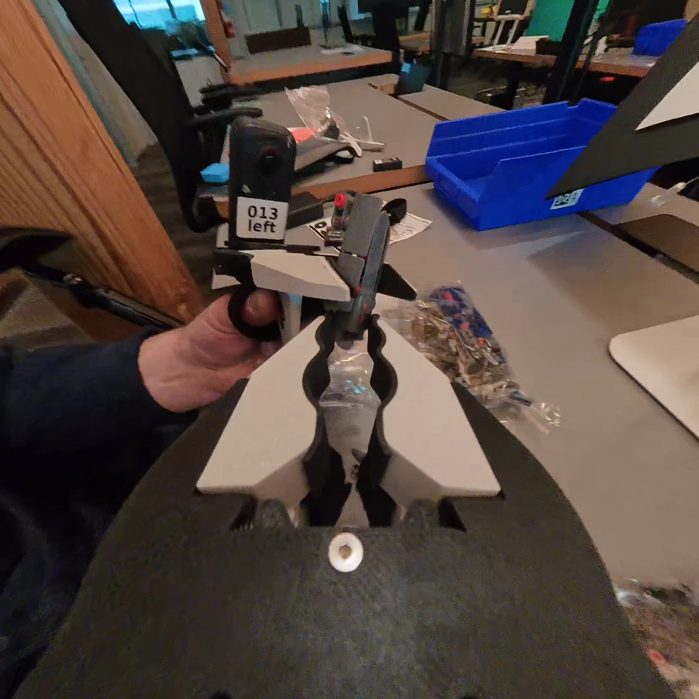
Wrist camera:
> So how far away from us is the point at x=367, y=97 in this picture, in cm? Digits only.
105.9
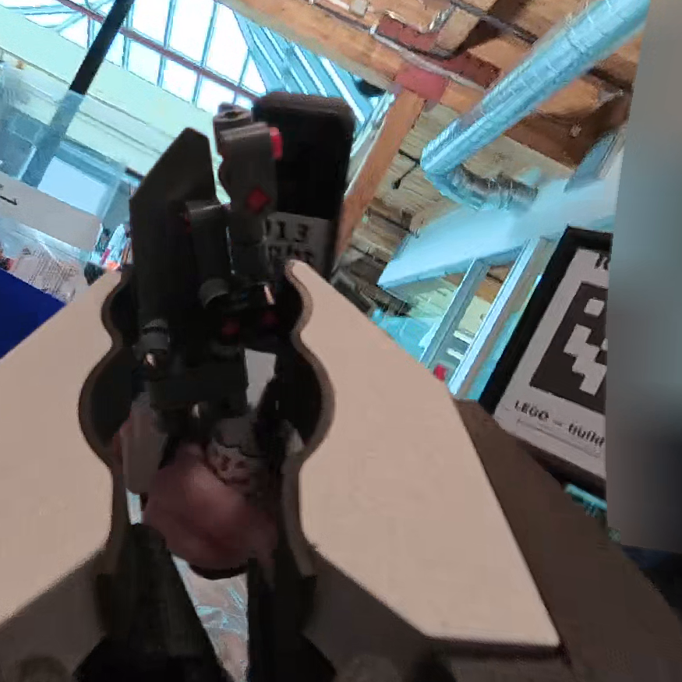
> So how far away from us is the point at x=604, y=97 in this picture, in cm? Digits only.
446.9
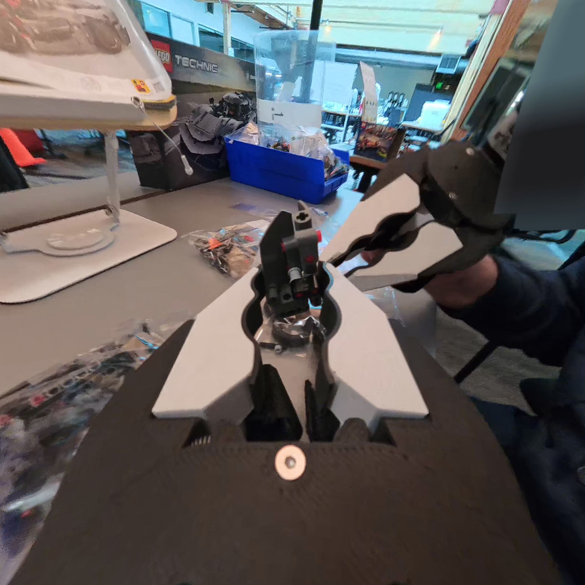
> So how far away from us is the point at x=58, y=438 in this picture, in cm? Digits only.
14.5
